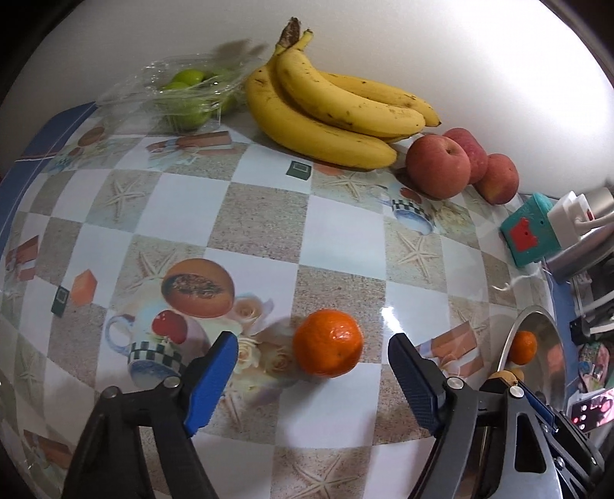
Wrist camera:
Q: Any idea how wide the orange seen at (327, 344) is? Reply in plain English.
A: A grasp on the orange seen at (327, 344) requires a jaw opening of about 3.8cm.
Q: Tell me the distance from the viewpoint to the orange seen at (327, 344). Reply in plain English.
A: The estimated depth of the orange seen at (327, 344) from the camera is 11.6cm.
